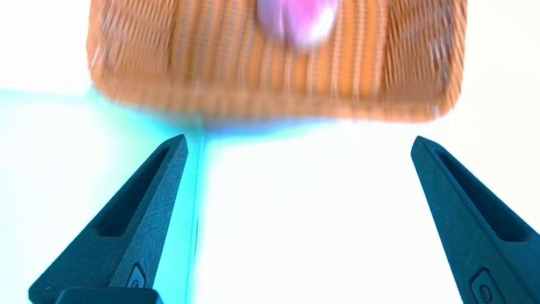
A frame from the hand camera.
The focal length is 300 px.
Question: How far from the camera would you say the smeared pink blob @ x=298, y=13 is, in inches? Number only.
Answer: 12.1

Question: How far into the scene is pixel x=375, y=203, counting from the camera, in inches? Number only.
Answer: 12.5

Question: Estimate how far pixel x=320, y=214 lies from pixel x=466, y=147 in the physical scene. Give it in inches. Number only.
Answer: 6.9

